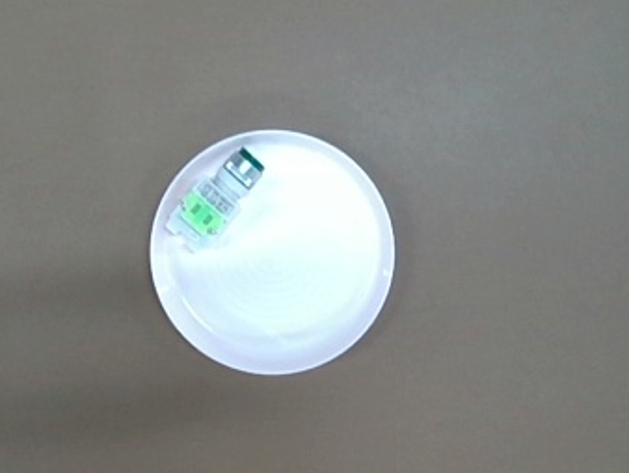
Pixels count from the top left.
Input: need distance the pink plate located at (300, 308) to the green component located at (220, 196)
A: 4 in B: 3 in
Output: A
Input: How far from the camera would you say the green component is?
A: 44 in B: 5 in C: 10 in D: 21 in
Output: D
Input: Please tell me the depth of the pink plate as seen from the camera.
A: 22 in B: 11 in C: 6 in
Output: A
